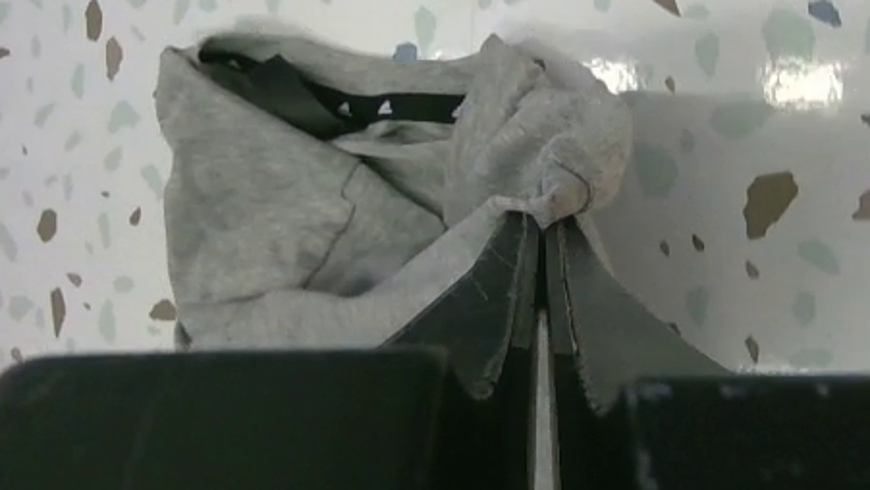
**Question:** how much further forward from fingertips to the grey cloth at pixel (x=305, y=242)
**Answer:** ~7.4 centimetres.

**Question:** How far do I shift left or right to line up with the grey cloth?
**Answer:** Left: 9.4 centimetres.

